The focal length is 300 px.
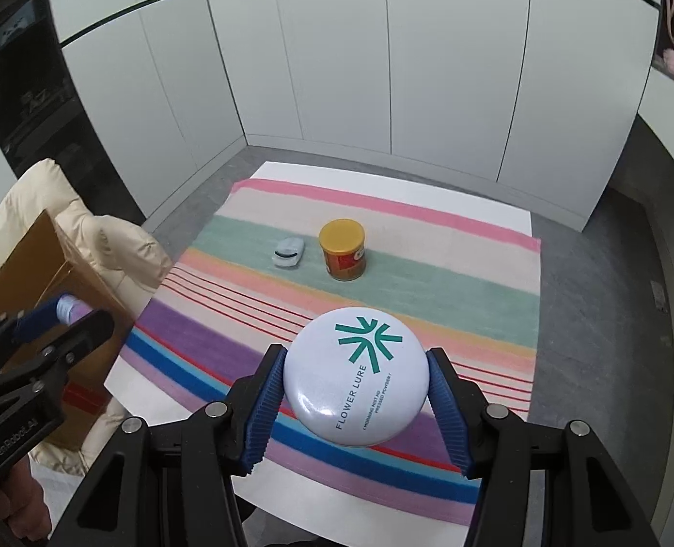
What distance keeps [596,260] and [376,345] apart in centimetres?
128.1

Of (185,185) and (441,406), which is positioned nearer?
(441,406)

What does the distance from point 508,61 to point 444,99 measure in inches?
11.66

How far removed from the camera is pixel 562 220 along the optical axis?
976mm

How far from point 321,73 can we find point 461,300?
113.2 cm

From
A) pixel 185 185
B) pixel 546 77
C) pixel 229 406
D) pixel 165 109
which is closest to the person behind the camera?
pixel 229 406

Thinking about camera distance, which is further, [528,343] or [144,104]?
[144,104]

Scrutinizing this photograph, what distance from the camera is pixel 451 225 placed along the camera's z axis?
1.435 feet

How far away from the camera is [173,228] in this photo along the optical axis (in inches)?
49.58

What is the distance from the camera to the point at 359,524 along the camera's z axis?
0.222 m

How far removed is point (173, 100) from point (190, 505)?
1.519 m

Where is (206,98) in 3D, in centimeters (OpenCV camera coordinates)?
(-67.6, -88.3, 122.2)

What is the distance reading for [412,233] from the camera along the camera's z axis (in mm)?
436

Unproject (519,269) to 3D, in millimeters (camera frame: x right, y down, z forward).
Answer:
(263, -6, 373)

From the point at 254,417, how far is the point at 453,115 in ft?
3.781

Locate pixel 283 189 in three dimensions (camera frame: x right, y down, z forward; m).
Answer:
(-0.101, -0.157, 0.539)

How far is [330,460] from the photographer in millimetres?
267

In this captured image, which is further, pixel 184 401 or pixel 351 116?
pixel 351 116

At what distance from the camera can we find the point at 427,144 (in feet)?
3.587

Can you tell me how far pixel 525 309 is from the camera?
13.23 inches

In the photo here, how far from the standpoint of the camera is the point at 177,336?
37.7cm

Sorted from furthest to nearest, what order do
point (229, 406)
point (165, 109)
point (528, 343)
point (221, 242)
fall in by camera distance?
point (165, 109) > point (221, 242) > point (528, 343) > point (229, 406)

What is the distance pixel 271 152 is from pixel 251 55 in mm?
562
